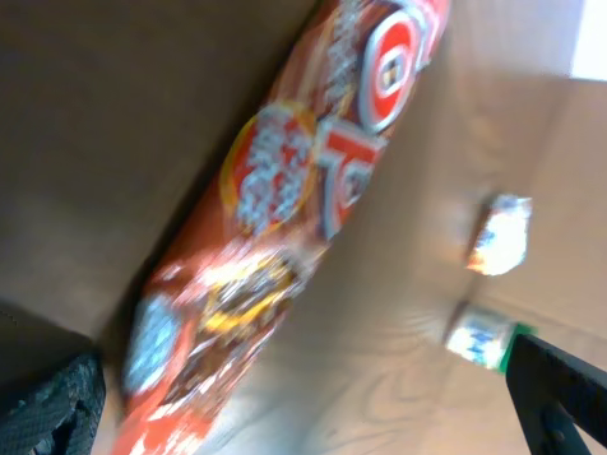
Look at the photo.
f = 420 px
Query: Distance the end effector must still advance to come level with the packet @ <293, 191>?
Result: approx. 2.9 cm
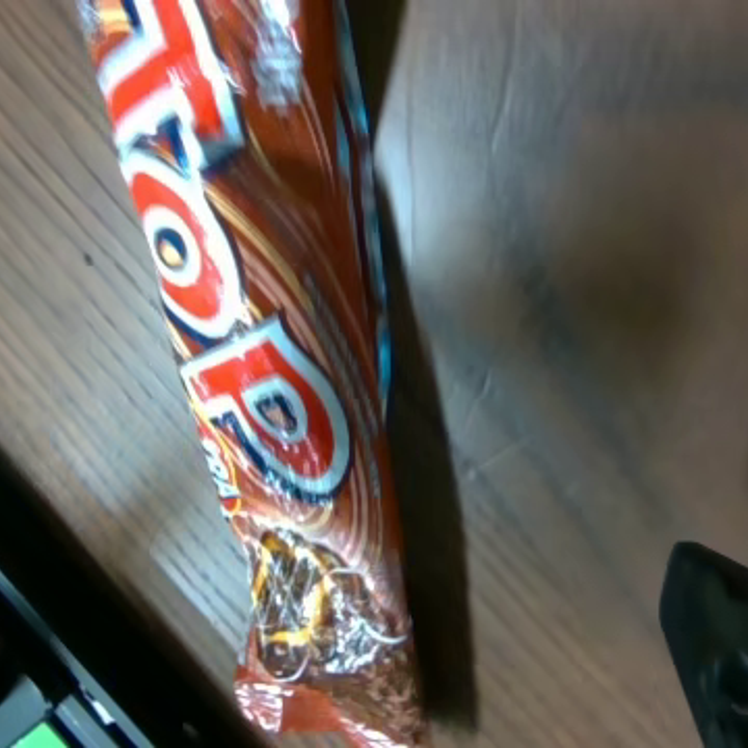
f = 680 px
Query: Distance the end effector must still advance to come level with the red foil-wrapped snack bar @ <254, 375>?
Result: approx. 3.3 cm
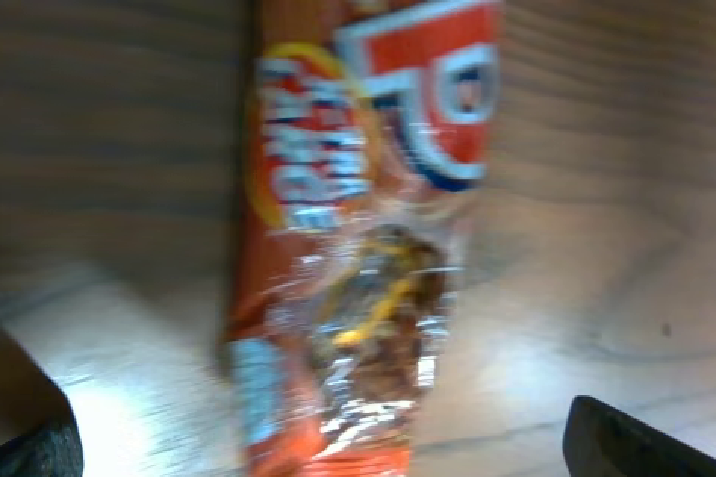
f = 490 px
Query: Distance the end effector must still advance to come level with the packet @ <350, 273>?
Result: approx. 1.6 cm
